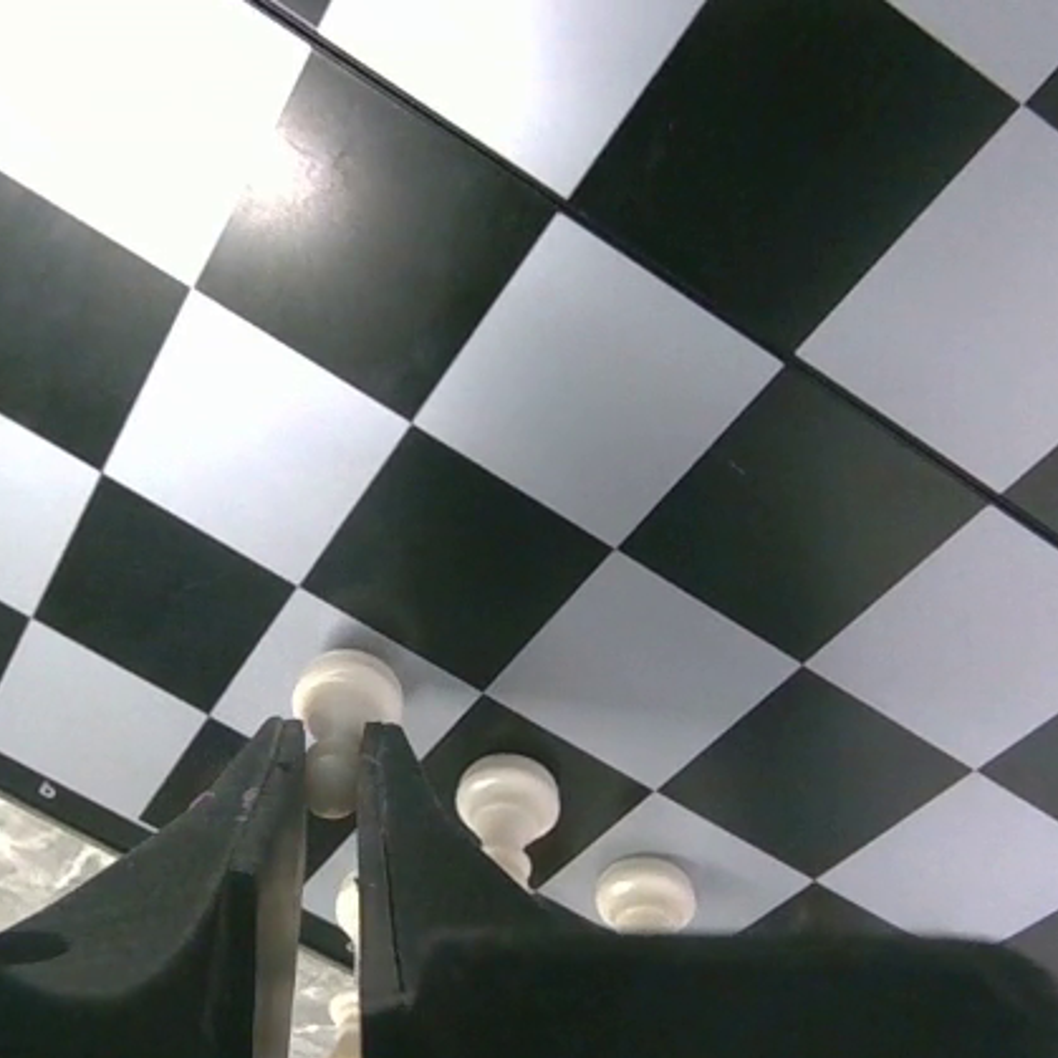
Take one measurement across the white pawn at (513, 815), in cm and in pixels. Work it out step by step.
True size ≈ 1.5 cm
Edge pixels: (459, 790), (548, 832)
Size in pixels = √((548 - 459)² + (832 - 790)²) = 98 px
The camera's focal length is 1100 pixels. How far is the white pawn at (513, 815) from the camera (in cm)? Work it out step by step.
Distance from the camera = focal length · true size / size in pixels = 1100 · 1.5 / 98 = 16.8 cm
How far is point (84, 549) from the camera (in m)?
0.160
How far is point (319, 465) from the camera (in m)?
0.145
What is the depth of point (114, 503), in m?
0.155
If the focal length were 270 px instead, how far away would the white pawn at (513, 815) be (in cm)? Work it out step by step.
Distance from the camera = focal length · true size / size in pixels = 270 · 1.5 / 98 = 4.1 cm
